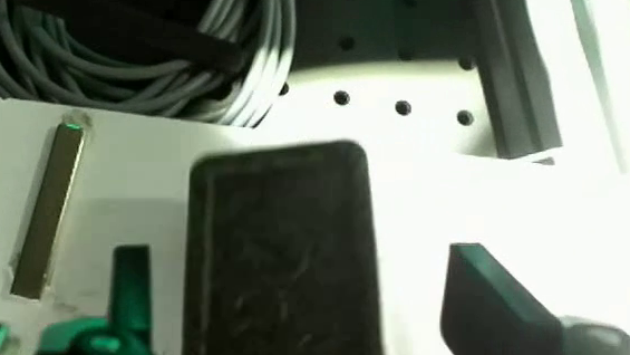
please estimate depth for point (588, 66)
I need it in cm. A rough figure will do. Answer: That's 33 centimetres.
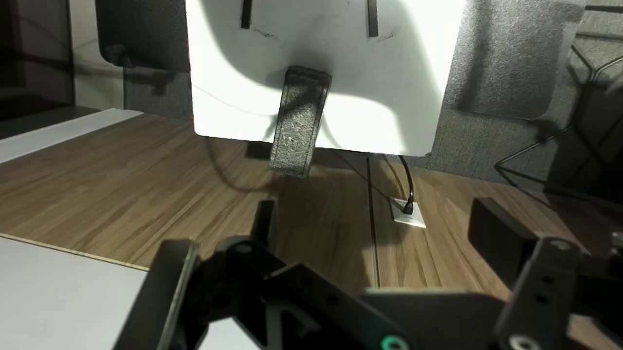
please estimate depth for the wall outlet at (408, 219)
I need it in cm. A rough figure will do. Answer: That's 93 centimetres.
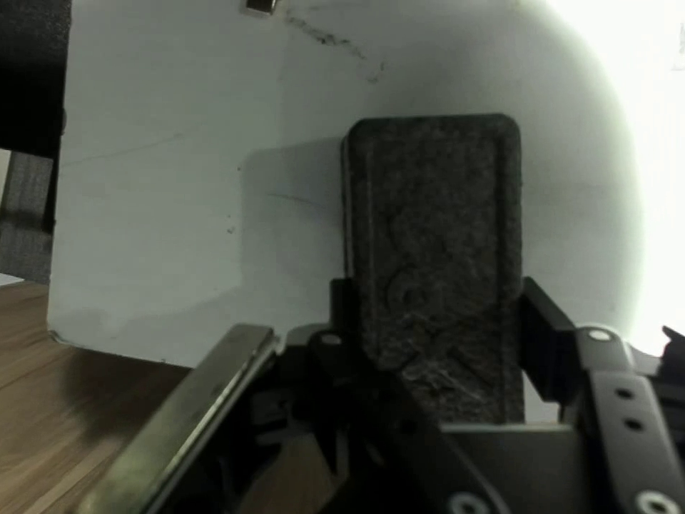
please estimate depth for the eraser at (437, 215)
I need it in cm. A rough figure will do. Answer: That's 15 centimetres.
